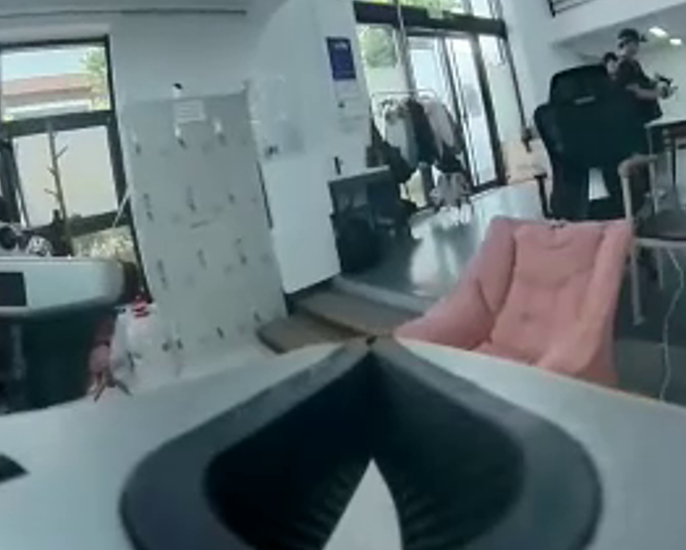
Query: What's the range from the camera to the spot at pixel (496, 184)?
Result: Roughly 549.4 centimetres from the viewpoint.
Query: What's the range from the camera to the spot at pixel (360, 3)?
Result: Roughly 381.3 centimetres from the viewpoint.
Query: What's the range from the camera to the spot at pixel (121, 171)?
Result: Roughly 298.9 centimetres from the viewpoint.
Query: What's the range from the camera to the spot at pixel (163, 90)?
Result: Roughly 281.3 centimetres from the viewpoint.
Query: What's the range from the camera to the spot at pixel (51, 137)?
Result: Roughly 193.6 centimetres from the viewpoint.
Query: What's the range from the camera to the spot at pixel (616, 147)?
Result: Roughly 157.4 centimetres from the viewpoint.
